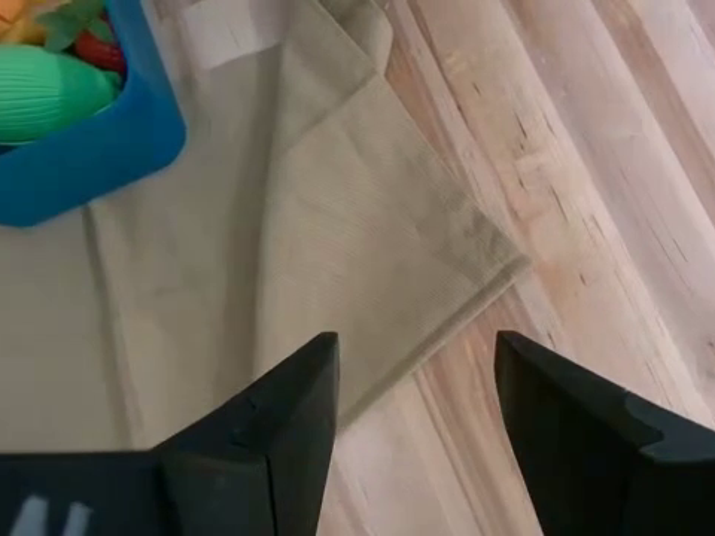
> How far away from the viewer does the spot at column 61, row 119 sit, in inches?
The depth is 9.4 inches.
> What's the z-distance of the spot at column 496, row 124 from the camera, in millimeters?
It's roughly 250 millimeters from the lens.
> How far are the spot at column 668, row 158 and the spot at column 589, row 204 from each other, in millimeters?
48 millimeters or so.
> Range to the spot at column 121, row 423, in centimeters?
Roughly 24.6 centimeters.
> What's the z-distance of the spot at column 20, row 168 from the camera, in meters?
Its depth is about 0.210 meters.
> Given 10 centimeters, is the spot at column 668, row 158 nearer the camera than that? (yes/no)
No.
